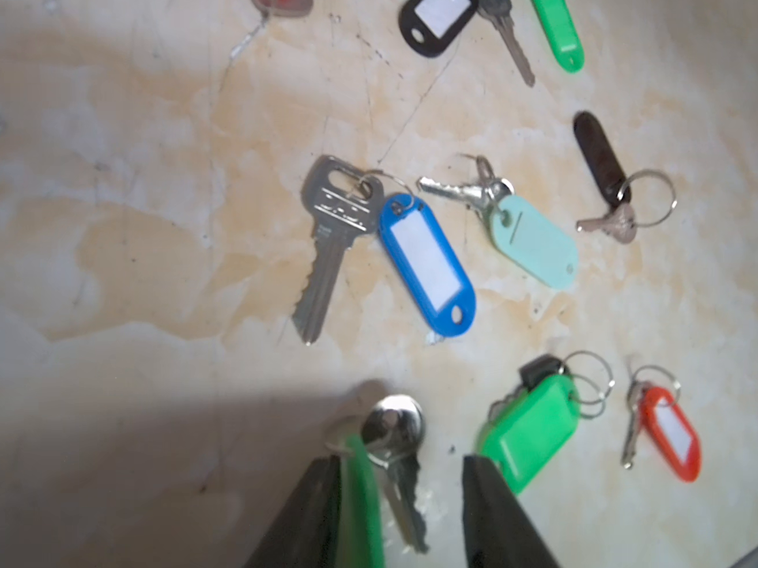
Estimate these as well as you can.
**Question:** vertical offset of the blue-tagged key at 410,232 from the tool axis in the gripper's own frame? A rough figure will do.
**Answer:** Up 4 cm.

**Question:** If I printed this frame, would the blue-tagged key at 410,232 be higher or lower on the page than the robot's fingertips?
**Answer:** Higher.

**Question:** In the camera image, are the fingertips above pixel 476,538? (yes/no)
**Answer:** Yes.

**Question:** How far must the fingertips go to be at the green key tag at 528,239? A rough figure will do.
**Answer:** About 10 cm.

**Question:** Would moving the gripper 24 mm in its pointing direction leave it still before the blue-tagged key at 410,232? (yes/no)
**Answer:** Yes

